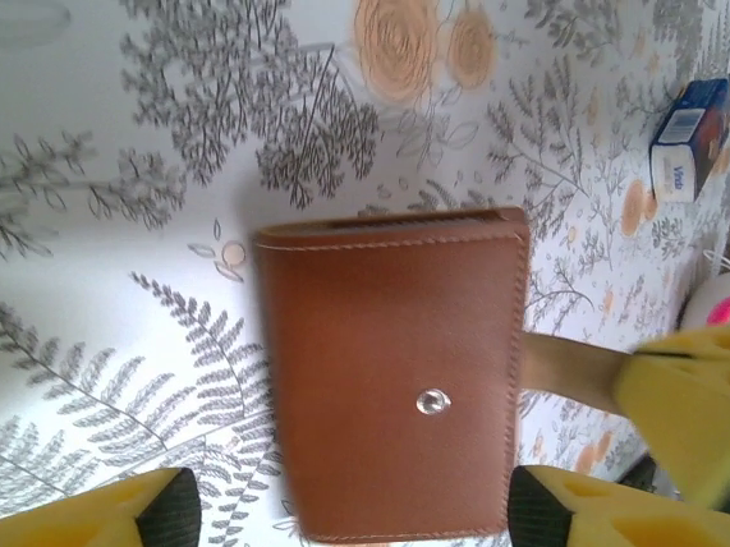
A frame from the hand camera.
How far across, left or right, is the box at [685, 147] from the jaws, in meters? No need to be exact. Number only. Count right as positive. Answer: 0.22
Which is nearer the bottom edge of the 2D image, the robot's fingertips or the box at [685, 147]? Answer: the robot's fingertips
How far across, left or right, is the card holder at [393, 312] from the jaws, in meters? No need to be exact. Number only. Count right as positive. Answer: 0.01
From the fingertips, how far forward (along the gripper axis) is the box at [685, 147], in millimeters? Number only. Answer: 271
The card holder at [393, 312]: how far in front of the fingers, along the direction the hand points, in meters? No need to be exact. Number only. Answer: 0.05
